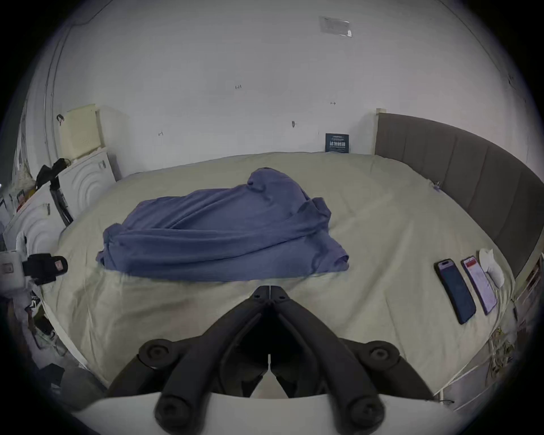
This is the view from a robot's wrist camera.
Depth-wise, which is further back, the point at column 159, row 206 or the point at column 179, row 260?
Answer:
point at column 159, row 206
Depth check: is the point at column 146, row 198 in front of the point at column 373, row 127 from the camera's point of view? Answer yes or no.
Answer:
yes
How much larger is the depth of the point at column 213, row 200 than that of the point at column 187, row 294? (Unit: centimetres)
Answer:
21.4
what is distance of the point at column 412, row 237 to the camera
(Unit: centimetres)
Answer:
27.5
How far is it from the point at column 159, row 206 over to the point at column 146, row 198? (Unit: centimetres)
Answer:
19.2
